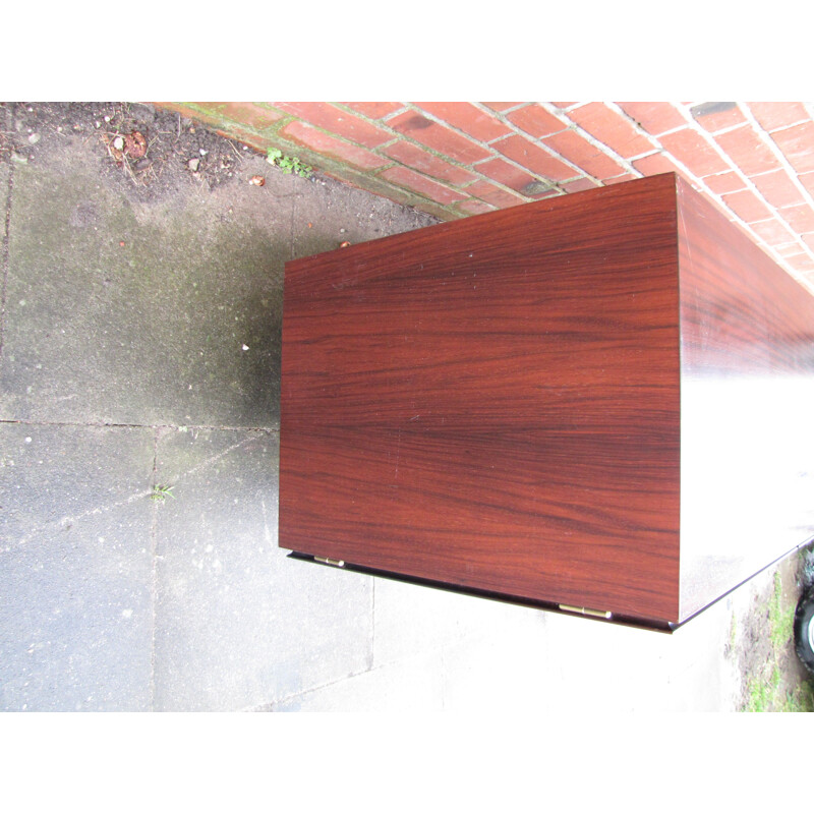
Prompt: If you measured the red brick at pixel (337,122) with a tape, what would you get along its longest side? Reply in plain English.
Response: I make the red brick at pixel (337,122) about 0.20 m.

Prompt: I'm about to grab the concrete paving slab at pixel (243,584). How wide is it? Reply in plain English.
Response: Probably around 0.48 m.

